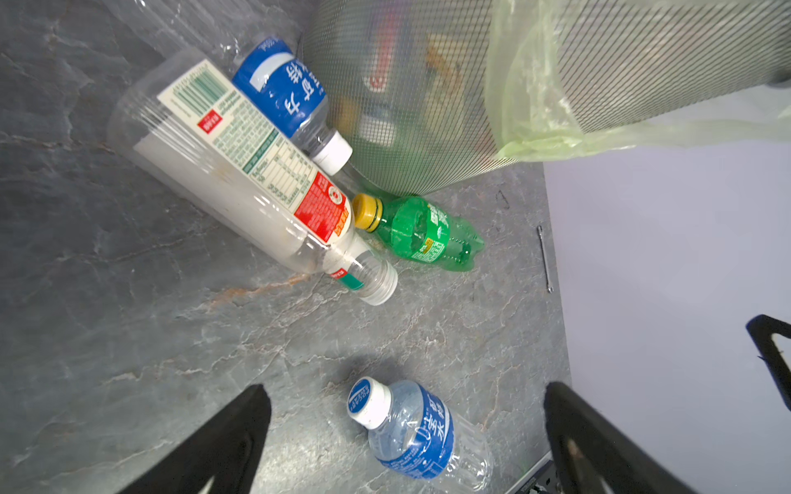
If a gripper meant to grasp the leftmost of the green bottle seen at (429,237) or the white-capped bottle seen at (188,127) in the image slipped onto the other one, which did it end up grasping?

The green bottle.

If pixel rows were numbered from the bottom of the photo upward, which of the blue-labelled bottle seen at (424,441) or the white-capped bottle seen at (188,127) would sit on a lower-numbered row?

The blue-labelled bottle.

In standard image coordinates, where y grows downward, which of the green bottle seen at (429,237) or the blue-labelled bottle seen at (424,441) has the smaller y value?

The green bottle.

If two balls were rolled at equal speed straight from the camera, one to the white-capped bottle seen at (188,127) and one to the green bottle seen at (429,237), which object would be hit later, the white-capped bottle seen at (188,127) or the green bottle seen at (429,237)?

The green bottle.

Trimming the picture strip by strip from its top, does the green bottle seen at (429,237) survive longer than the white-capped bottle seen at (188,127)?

Yes.

